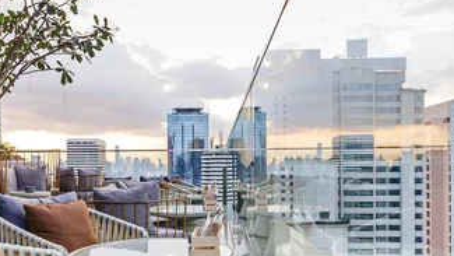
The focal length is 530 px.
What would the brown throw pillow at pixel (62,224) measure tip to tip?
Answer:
0.50 metres
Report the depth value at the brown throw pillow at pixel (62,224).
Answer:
3.51 metres
